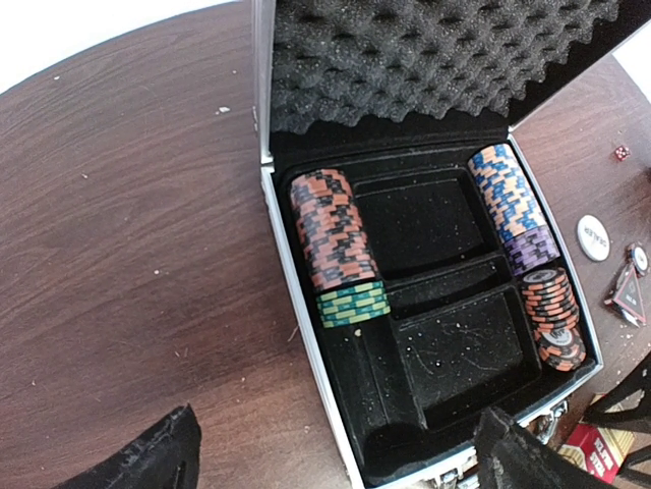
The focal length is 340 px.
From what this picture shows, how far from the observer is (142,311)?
0.198 m

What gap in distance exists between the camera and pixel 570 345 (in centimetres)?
19.9

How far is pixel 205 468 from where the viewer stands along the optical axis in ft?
0.569

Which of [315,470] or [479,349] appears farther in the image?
[479,349]

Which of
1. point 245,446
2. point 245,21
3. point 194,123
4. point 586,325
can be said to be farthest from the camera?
point 245,21

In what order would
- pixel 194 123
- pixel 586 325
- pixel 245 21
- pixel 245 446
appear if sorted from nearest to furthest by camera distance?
pixel 245 446, pixel 586 325, pixel 194 123, pixel 245 21

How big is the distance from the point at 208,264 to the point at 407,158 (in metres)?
0.151

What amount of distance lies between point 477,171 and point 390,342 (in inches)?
5.58

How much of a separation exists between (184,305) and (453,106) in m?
0.229

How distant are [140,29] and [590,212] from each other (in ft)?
1.711

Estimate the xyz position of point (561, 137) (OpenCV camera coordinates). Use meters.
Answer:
(0.258, -0.133, 0.314)

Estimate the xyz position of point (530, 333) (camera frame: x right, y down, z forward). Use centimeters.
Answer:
(13.9, 5.6, 21.1)

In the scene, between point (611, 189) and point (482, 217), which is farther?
point (611, 189)

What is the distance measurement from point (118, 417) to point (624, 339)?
429mm

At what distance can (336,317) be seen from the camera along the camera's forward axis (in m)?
0.177

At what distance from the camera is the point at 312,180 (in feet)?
0.642

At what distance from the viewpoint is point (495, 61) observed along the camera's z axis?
0.166 meters

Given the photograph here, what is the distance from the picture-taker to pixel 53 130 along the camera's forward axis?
0.228 meters

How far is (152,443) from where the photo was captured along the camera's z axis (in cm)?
6.8

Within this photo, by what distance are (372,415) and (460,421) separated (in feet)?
0.182

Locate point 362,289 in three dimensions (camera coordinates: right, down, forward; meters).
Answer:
(0.015, 0.018, 0.179)

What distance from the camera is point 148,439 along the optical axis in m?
0.069

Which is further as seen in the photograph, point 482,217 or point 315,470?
point 482,217
